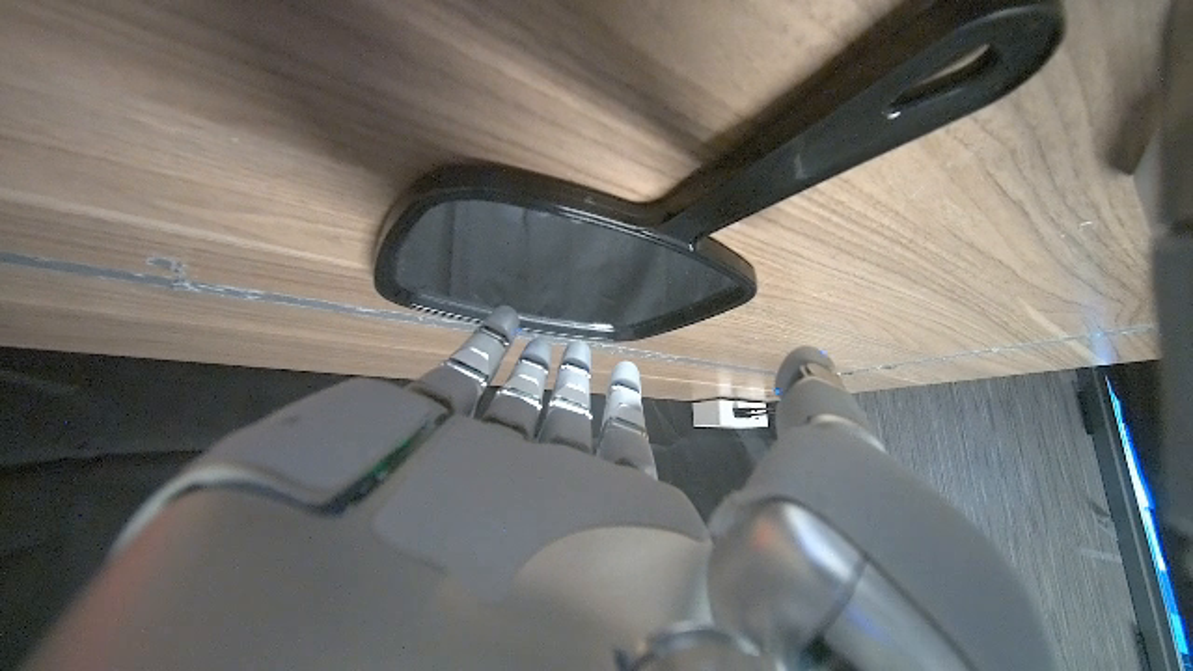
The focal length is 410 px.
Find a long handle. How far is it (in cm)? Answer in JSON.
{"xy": [929, 68], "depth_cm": 9.4}
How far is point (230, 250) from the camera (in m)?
0.191
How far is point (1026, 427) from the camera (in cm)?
133.4
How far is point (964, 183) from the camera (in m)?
0.150
